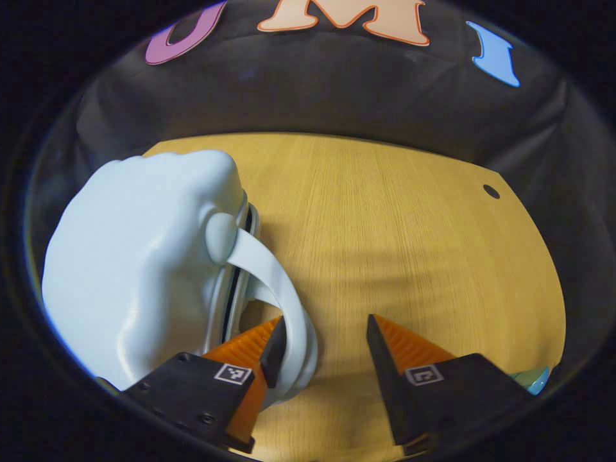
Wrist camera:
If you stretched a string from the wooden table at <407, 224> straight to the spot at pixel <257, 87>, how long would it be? ~0.441 metres
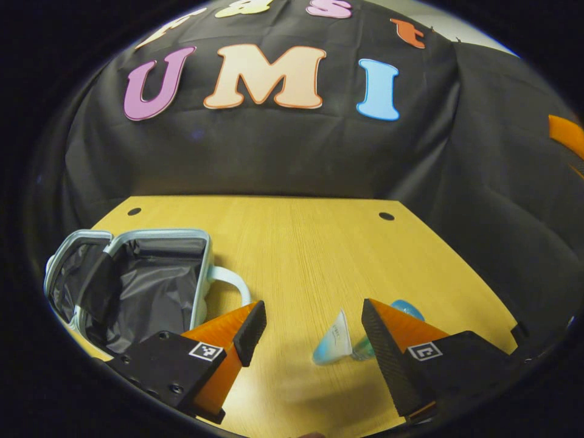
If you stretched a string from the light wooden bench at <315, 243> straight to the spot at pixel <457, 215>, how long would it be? ~0.611 metres
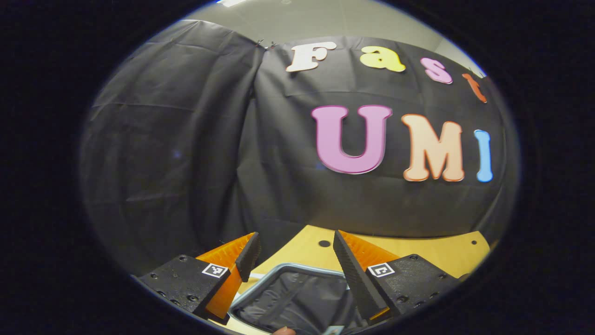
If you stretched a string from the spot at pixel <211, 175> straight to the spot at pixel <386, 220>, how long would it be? ~0.842 metres
